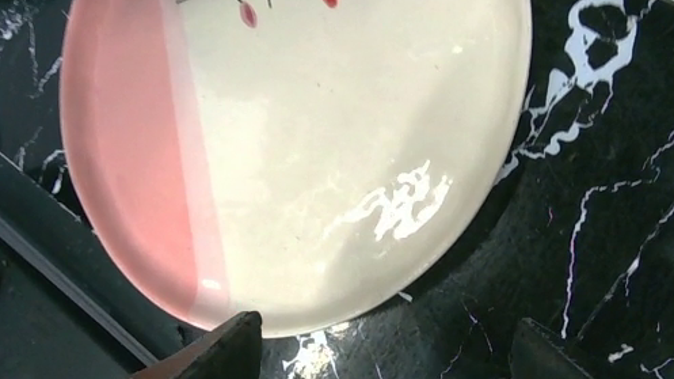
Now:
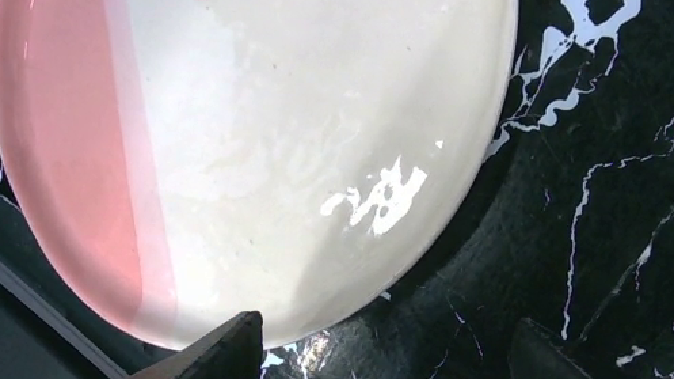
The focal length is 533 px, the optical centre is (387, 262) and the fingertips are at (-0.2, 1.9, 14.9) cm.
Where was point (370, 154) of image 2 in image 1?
[400, 161]
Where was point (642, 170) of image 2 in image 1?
[631, 194]
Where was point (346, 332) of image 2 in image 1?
[372, 329]
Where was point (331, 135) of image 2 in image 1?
[365, 145]
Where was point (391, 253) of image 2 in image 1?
[410, 256]
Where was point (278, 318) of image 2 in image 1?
[312, 310]
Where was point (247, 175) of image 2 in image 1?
[290, 181]
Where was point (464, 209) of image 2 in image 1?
[477, 223]
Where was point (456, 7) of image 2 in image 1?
[477, 32]
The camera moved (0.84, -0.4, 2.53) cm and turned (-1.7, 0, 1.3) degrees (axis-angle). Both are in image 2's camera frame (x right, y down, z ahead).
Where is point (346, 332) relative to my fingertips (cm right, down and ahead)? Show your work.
Same point in image 1: (372, 329)
Lens distortion: small
With the camera's turn undone = (372, 329) rotated by (1.7, 0, -1.3) degrees = (373, 313)
Parallax in x = 373 - 346 = 27 px
Pixels from centre = 373 - 387 = -14 px
Depth = (focal length * move right - pixels from centre * move ahead) / parallax = (533 * 0.84 - (-14) * 2.53) / 27 = (447.72 - (-35.42)) / 27 = 483.14 / 27 = 17.9 cm
Right of the camera = (x - centre x) * depth / focal length = (346 - 387) * 17.9 / 533 = -1.4 cm
Down from the camera = (y - centre y) * depth / focal length = (332 - 262) * 17.9 / 533 = 2.4 cm
Offset = (right, down, depth) - fingertips = (-1.4, 2.4, 17.9) - (-0.2, 1.9, 14.9) = (-1.2, 0.5, 3.0) cm
Between the fingers? no
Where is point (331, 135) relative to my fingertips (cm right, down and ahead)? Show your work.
Same point in image 1: (365, 145)
Lens distortion: small
With the camera's turn undone = (365, 145) rotated by (1.7, 0, -1.3) degrees = (362, 129)
Parallax in x = 362 - 331 = 31 px
Pixels from centre = 362 - 387 = -25 px
Depth = (focal length * move right - pixels from centre * move ahead) / parallax = (533 * 0.84 - (-25) * 2.53) / 31 = (447.72 - (-63.25)) / 31 = 510.97 / 31 = 16.5 cm
Right of the camera = (x - centre x) * depth / focal length = (331 - 387) * 16.5 / 533 = -1.7 cm
Down from the camera = (y - centre y) * depth / focal length = (135 - 262) * 16.5 / 533 = -3.9 cm
Offset = (right, down, depth) - fingertips = (-1.7, -3.9, 16.5) - (-0.2, 1.9, 14.9) = (-1.5, -5.8, 1.6) cm
Between the fingers? no
